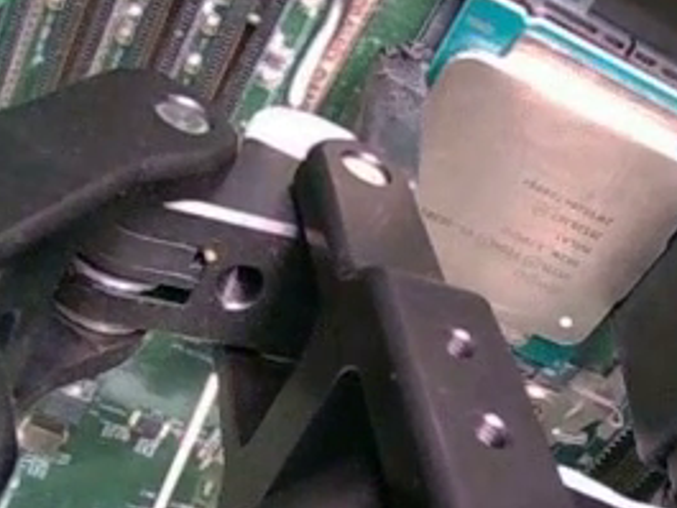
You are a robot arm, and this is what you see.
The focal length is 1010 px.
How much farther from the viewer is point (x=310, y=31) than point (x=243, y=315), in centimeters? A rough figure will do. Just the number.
3

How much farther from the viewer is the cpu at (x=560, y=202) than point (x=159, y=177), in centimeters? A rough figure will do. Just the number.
5

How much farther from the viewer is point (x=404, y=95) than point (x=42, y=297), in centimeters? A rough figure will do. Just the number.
3

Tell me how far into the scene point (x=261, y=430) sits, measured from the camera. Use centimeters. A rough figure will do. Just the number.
10

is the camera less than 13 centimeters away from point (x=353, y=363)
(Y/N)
Y.

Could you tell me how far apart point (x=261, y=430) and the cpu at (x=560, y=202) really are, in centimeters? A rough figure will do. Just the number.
6

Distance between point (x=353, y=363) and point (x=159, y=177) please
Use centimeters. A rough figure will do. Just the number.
3

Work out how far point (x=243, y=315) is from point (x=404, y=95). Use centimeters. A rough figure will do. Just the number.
4

